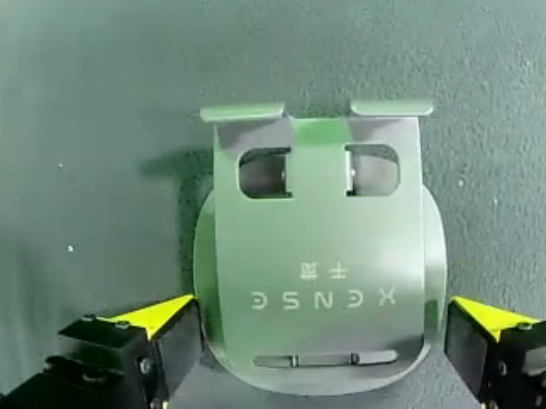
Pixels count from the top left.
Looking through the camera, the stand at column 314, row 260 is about four inches away.
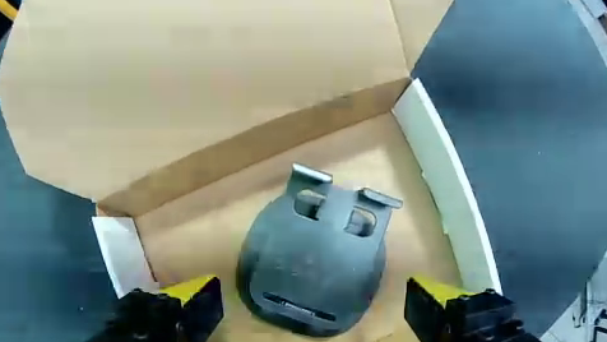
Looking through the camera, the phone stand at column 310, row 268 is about five inches away.
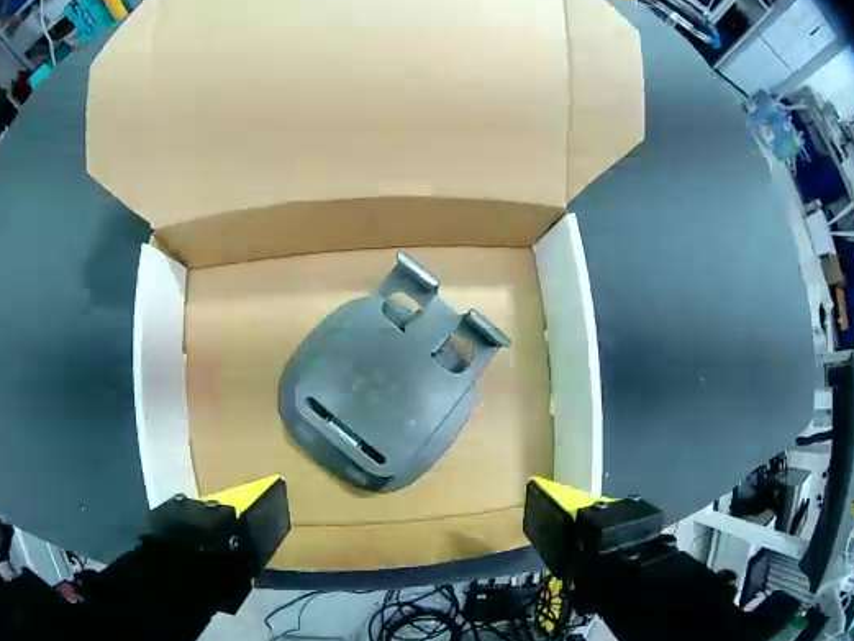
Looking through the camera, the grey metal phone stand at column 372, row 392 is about five inches away.
